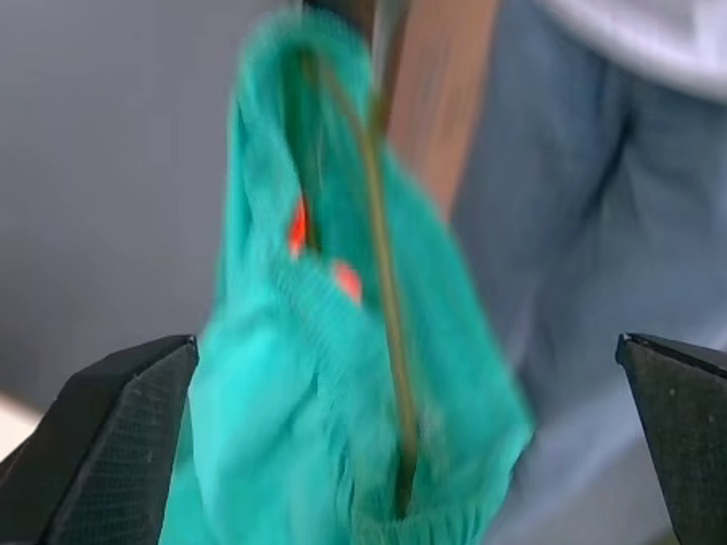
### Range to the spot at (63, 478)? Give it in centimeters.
6.4 centimeters

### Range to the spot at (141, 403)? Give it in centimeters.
8.2 centimeters

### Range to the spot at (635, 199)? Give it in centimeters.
52.2 centimeters

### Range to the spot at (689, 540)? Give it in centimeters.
9.0 centimeters

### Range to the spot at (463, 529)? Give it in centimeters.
11.9 centimeters

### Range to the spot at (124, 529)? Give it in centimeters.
7.5 centimeters

